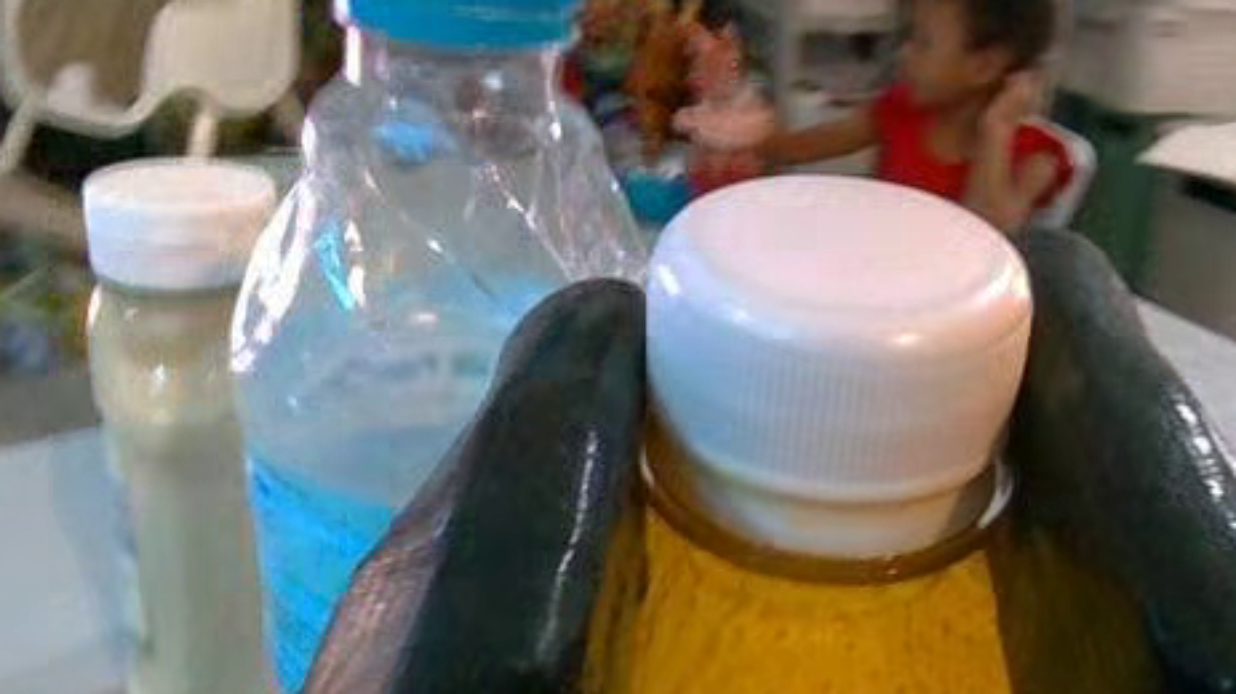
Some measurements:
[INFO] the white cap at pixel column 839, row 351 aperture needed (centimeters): 3
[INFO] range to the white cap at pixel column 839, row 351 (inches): 3
